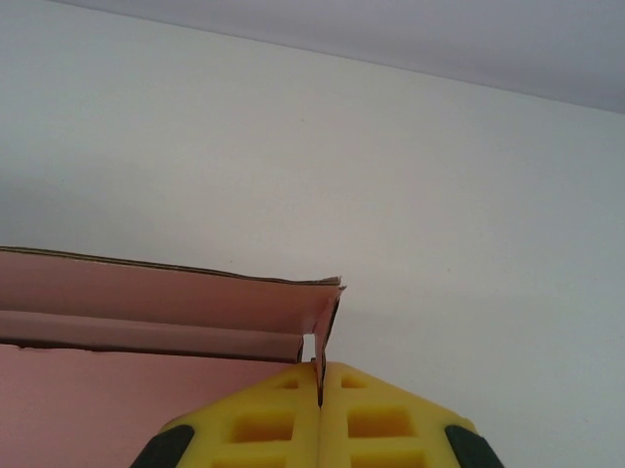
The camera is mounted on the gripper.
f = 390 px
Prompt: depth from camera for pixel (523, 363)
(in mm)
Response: approx. 226mm

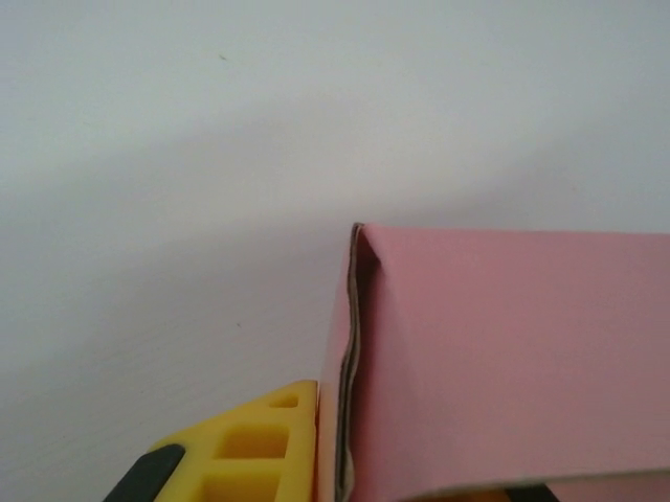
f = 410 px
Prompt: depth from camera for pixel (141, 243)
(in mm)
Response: approx. 167mm

